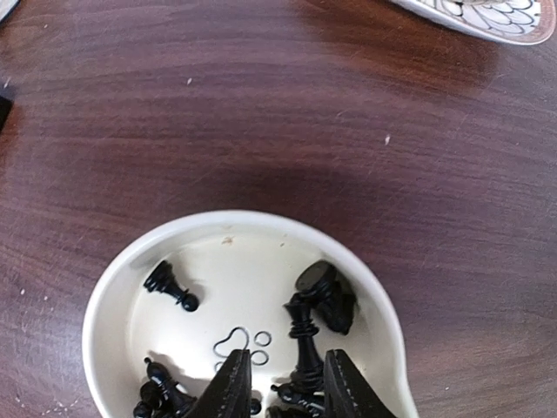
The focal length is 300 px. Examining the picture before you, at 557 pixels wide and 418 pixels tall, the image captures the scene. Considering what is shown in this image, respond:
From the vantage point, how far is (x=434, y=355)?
0.13 m

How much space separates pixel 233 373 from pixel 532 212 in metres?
0.19

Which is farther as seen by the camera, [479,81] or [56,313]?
[479,81]

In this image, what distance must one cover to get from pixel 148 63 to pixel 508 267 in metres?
0.24

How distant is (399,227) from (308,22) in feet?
0.41

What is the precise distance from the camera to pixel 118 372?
0.10m

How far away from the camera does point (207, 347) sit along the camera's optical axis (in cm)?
11.8

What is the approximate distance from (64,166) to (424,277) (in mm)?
203

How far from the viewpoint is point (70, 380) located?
123 mm

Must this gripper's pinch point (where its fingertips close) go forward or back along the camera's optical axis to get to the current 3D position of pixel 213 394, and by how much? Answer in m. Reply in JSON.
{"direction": "back", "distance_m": 0.028}

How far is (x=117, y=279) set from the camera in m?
0.10

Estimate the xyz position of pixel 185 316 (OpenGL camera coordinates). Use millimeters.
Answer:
(-43, -48, -119)

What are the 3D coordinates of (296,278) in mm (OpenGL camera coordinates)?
(6, -30, -122)

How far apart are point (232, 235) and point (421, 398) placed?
5.36 inches

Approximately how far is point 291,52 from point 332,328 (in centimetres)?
13.8

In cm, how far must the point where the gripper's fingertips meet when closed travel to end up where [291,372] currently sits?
2.7

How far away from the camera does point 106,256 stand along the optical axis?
131mm

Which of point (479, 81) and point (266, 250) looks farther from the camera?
point (479, 81)

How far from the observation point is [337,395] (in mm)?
72

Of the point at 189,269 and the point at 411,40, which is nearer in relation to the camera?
the point at 189,269

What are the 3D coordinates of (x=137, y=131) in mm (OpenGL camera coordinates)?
(-76, 39, -138)

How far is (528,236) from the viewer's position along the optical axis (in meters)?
0.14

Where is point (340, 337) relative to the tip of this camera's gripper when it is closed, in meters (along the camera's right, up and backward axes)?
(0.023, -0.002, -0.026)

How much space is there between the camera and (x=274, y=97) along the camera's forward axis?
0.14 meters

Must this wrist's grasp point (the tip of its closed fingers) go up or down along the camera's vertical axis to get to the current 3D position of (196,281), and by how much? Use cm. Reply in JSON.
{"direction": "up", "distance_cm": 2.2}
